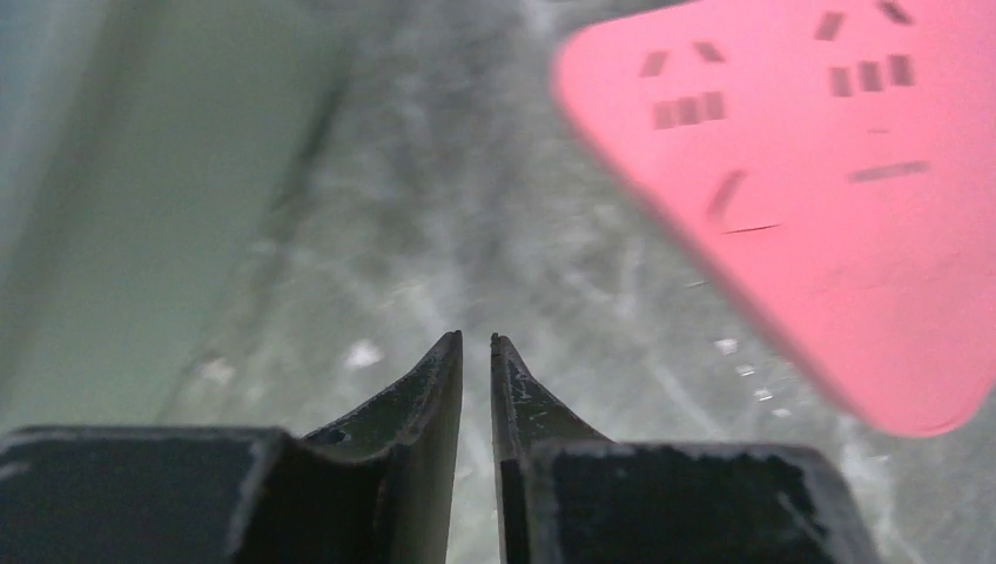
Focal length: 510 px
how much left or right till im lined up with the pink triangular socket block at <789, 118>
Reply in plain English.
I need to move sideways to line up with the pink triangular socket block at <789, 118>, and the move is 79 mm to the right.
how far ahead along the gripper direction is the pink triangular socket block at <789, 118>
Reply in plain English.
The axial distance from the jaws to the pink triangular socket block at <789, 118> is 31 mm.
